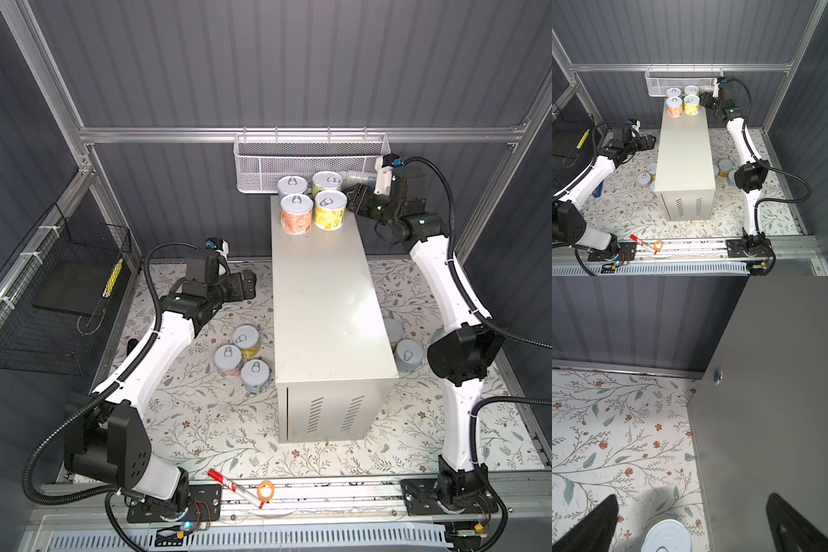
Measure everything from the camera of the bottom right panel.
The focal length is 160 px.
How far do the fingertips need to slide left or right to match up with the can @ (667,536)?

Left 3.6 cm

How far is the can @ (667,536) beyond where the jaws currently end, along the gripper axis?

Approximately 6.9 cm

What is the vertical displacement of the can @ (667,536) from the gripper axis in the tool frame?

Down 16.9 cm

